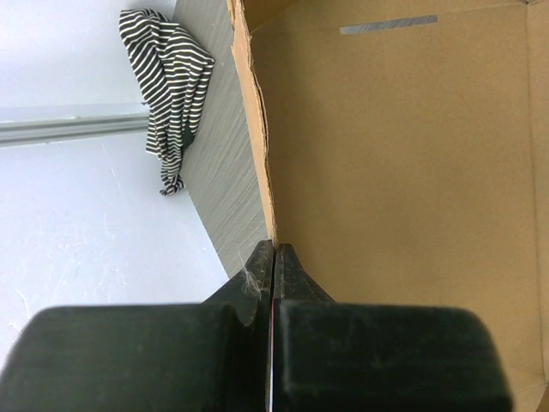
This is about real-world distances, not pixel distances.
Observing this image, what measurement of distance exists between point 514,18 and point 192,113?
1.427 feet

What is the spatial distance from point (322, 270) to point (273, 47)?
12.7cm

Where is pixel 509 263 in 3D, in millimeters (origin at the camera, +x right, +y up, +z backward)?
(162, -38, -230)

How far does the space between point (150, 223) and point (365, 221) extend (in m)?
0.542

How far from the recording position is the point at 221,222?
57.7cm

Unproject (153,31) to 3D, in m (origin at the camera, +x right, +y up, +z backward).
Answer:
(-0.181, 0.263, -0.497)

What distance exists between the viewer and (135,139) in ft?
2.395

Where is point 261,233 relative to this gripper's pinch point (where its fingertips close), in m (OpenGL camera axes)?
(-0.018, -0.021, -0.340)

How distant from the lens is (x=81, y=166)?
64.5 centimetres

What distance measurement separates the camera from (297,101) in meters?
0.185

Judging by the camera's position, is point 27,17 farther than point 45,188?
No

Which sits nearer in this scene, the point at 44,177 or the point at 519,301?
the point at 519,301

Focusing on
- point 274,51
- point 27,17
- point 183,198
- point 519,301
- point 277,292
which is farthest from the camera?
point 183,198

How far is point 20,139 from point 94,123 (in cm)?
13.2

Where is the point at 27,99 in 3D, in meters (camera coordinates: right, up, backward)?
(-0.433, 0.188, -0.582)

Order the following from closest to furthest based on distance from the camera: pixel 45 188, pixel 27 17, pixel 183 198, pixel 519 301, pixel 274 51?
pixel 274 51 → pixel 519 301 → pixel 27 17 → pixel 45 188 → pixel 183 198

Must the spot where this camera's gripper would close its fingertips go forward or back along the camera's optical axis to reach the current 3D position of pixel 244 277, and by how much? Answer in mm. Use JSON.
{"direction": "back", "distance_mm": 50}

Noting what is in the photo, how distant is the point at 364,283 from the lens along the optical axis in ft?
0.678

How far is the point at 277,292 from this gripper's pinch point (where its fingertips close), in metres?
0.061

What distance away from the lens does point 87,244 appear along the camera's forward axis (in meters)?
0.584

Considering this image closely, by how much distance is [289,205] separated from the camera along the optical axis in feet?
0.616

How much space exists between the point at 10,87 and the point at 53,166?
0.471 feet

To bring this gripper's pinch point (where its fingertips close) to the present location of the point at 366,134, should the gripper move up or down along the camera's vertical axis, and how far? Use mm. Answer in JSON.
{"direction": "up", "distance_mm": 60}

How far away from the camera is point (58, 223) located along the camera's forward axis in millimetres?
578

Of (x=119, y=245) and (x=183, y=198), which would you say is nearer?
(x=119, y=245)

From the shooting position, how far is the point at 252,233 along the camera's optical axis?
0.508 m

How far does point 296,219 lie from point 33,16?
0.528 m
